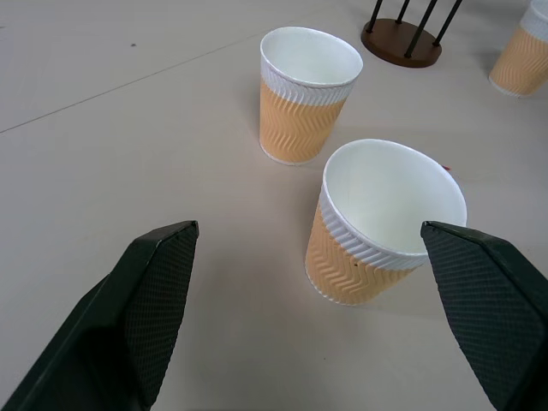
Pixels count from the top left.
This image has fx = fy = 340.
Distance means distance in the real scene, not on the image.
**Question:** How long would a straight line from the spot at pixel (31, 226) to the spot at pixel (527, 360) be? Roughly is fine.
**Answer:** About 10 inches.

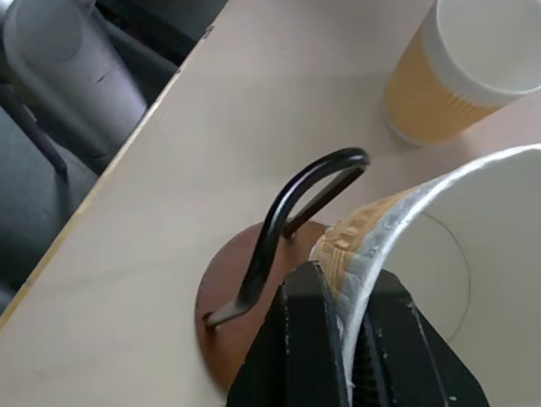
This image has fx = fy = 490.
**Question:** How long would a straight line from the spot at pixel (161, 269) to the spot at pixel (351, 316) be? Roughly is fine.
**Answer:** About 8 inches.

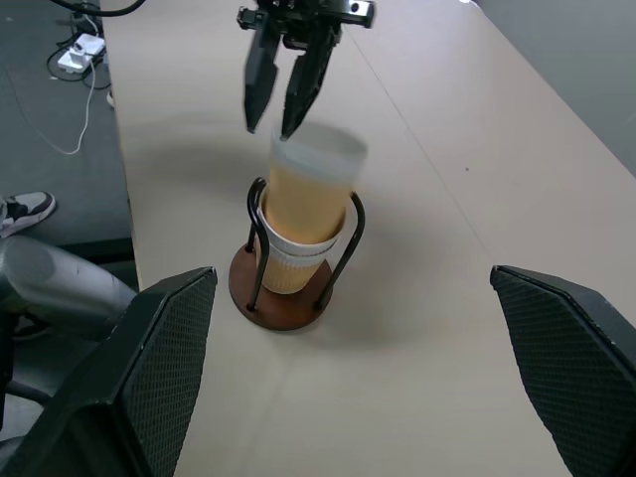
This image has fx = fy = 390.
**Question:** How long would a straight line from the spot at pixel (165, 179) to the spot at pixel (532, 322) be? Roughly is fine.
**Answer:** About 16 inches.

